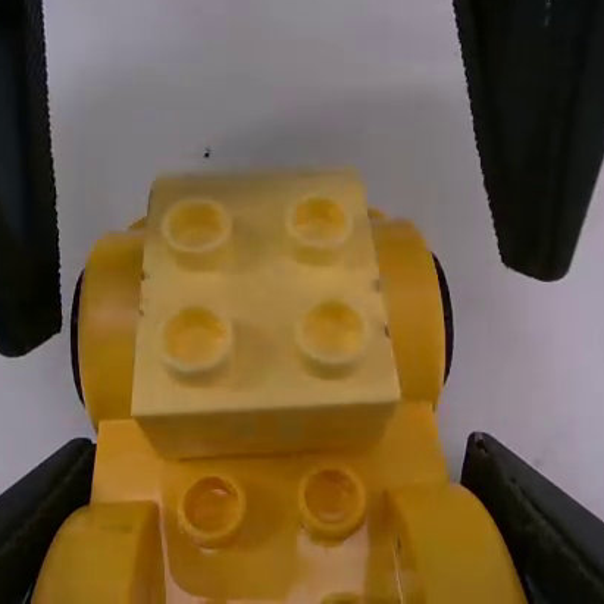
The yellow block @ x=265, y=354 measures 3.2 centimetres across.
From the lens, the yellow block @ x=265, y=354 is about 7.2 centimetres away.
